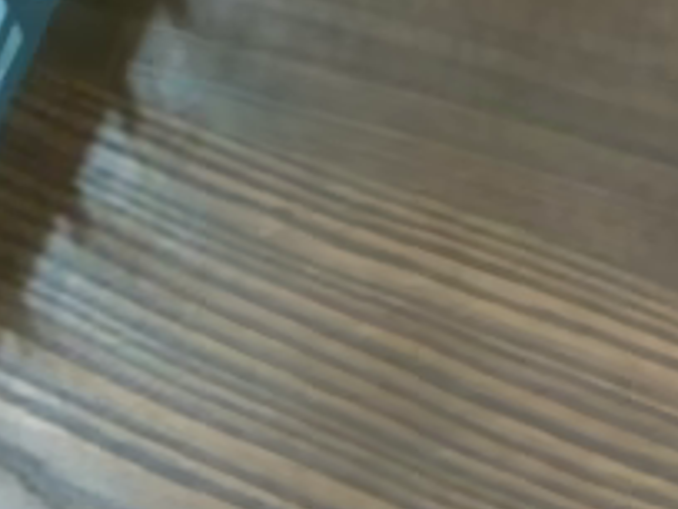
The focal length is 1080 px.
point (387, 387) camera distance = 32.1 cm
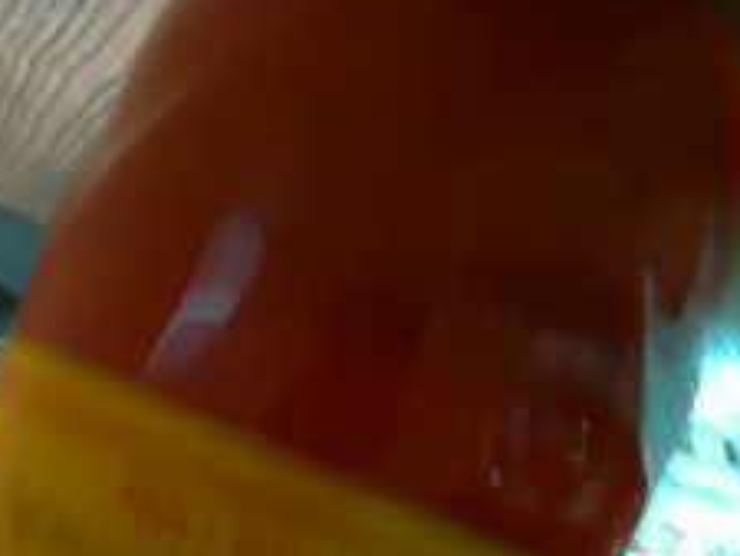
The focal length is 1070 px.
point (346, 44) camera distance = 7.9 cm
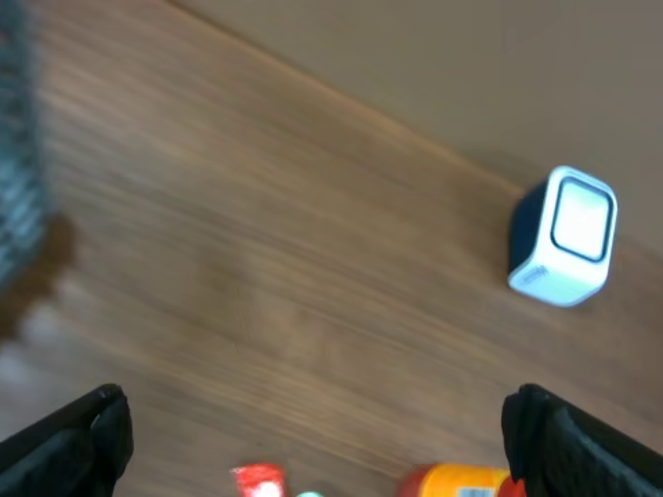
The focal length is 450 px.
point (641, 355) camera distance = 52.1 cm
